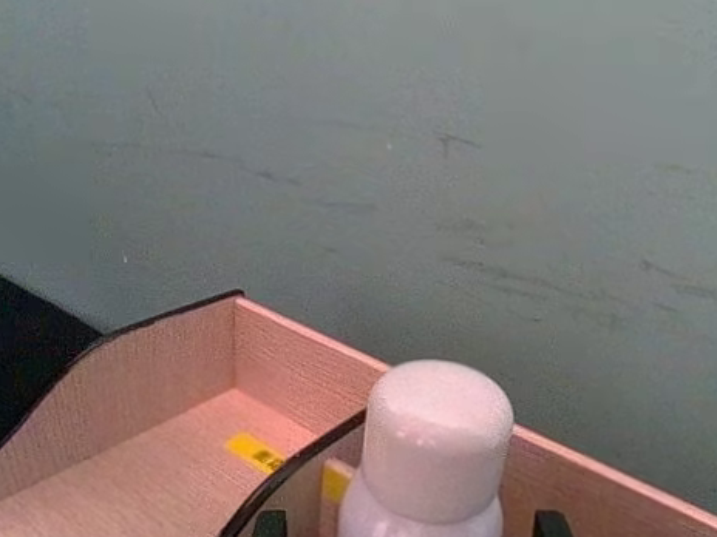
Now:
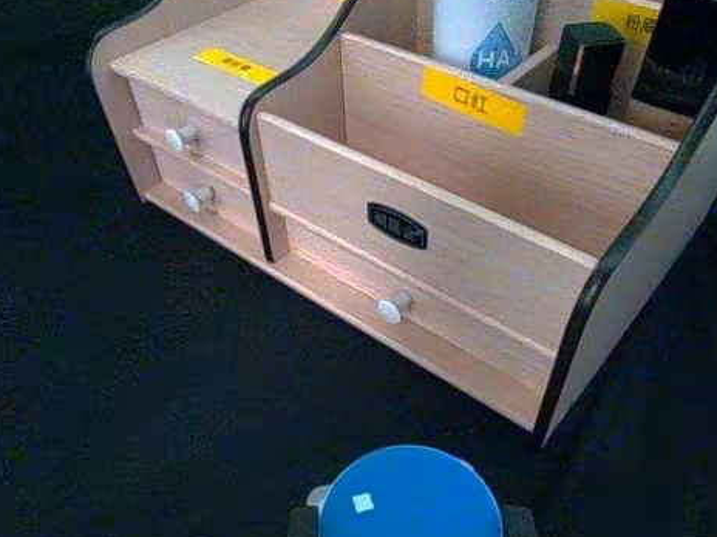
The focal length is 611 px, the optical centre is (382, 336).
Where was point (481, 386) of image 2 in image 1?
out of view
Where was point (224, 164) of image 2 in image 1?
out of view
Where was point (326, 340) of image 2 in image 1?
out of view
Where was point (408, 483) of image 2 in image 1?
out of view
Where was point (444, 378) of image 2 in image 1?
out of view
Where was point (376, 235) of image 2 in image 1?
out of view
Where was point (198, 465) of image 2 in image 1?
out of view
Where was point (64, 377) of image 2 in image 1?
out of view
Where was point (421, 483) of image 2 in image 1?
out of view
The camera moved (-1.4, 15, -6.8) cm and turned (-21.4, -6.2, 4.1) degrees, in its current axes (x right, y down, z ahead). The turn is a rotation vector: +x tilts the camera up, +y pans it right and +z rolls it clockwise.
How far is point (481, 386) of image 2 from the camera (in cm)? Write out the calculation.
Match in image 1: out of view, so can't triangulate
Estimated depth ~ 26.7 cm
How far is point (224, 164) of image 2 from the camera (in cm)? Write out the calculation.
Match in image 1: out of view, so can't triangulate
Estimated depth ~ 30.7 cm
